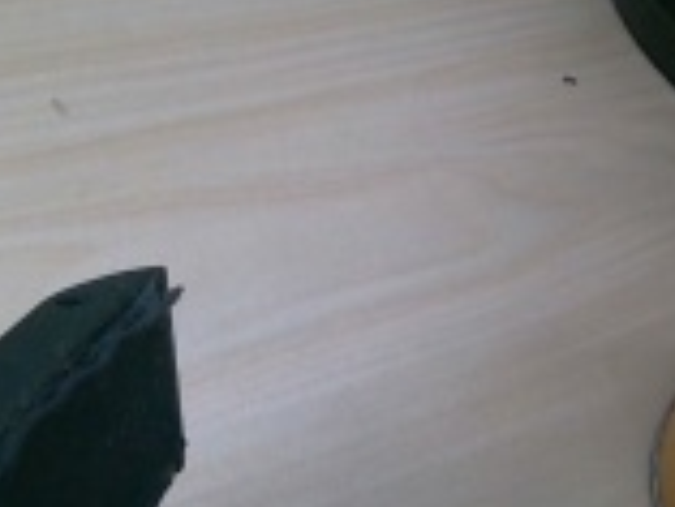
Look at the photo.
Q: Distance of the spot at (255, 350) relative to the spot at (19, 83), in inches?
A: 3.8 in
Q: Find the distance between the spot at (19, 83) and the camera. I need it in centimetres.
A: 24.5 cm or so.
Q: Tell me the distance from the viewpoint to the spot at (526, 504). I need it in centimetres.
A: That's 18.3 cm.
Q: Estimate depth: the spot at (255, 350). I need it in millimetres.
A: It's 202 mm away.
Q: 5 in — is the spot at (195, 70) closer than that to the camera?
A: no
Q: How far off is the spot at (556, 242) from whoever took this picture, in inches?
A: It's roughly 8.8 in from the lens.
